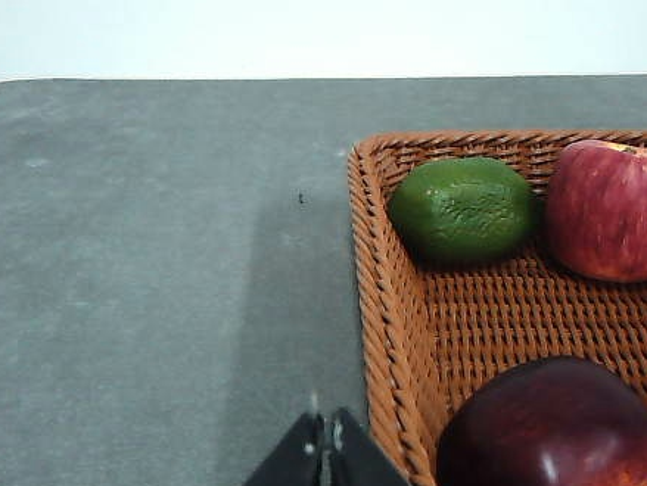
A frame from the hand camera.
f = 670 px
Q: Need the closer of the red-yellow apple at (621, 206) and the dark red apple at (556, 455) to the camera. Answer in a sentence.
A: Checking the red-yellow apple at (621, 206) against the dark red apple at (556, 455), the one with less depth is the dark red apple.
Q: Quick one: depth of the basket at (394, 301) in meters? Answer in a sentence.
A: Relative to the camera, the basket at (394, 301) sits at a depth of 0.256 m.
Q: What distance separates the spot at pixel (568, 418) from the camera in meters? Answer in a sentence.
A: The camera's distance to the spot at pixel (568, 418) comes out to 0.192 m.
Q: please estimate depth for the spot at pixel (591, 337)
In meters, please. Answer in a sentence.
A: The spot at pixel (591, 337) lies at roughly 0.317 m from the camera.
